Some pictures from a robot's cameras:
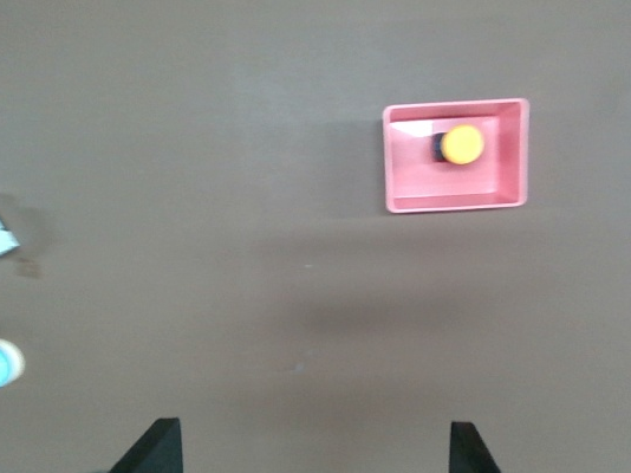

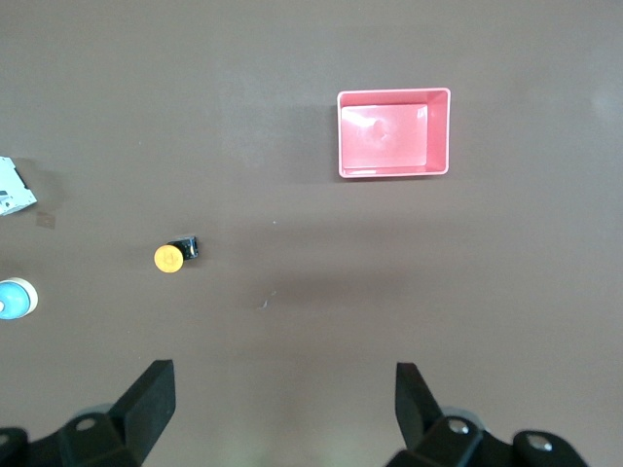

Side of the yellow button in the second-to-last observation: right.
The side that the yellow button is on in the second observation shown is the left.
